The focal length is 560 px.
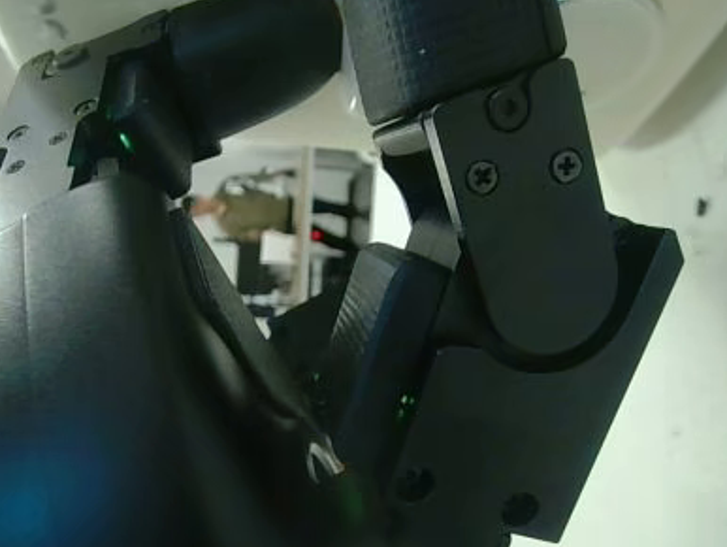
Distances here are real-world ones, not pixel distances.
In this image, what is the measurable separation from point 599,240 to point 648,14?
2.27 inches

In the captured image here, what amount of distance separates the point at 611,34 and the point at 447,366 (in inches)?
2.93

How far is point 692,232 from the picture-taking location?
14.1cm

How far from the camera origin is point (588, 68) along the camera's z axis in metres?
0.115

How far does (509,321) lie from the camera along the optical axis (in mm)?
72

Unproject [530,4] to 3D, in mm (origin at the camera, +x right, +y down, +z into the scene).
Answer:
(19, -31, 69)

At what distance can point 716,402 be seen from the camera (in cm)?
13.0

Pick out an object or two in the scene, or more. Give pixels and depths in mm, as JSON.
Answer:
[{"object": "round dial", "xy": [613, 48], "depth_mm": 111}]

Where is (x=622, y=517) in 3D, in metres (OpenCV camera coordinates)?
(0.076, 0.072, 0.160)

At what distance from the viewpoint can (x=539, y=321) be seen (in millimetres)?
72

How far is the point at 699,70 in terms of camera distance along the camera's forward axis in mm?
142

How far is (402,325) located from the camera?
0.241ft

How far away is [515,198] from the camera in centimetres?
7.0

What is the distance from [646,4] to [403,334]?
0.076m
